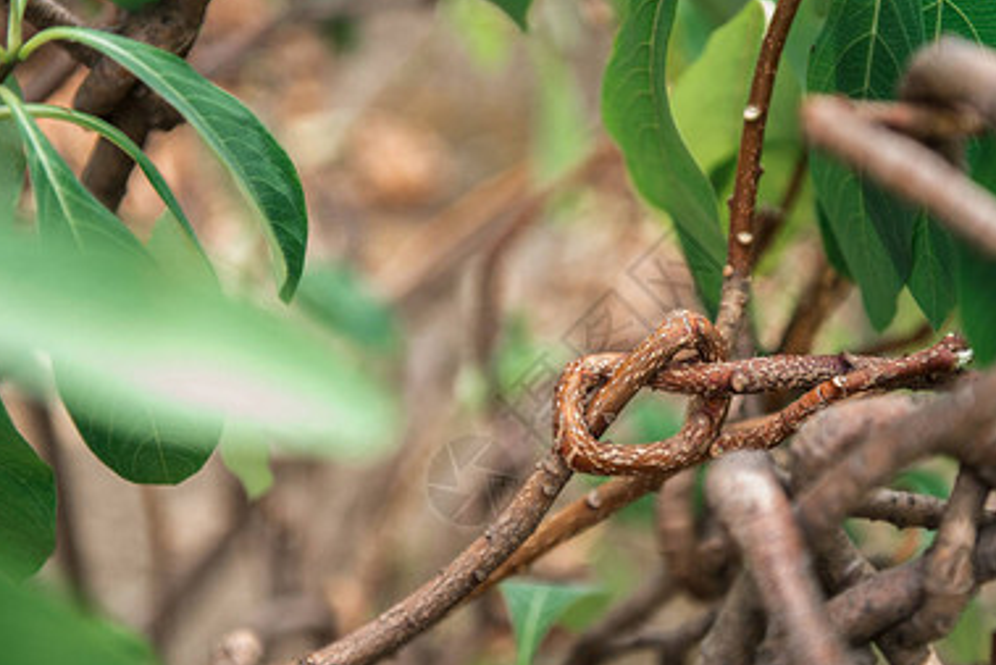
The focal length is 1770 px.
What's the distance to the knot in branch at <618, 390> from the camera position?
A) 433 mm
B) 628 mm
A) 433 mm
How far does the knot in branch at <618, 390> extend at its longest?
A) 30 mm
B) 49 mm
B) 49 mm
